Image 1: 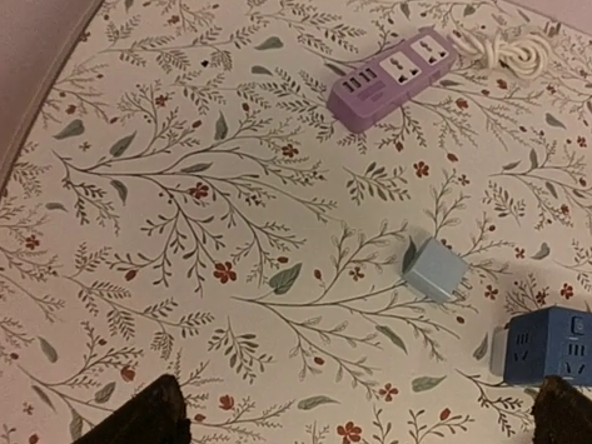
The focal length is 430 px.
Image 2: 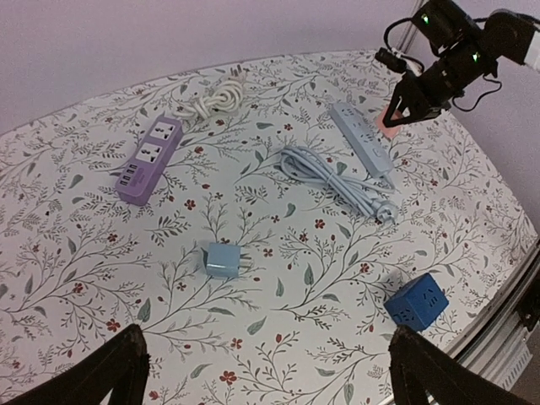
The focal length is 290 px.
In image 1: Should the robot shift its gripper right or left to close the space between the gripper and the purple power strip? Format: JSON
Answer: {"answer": "right"}
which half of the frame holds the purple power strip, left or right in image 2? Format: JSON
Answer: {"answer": "left"}
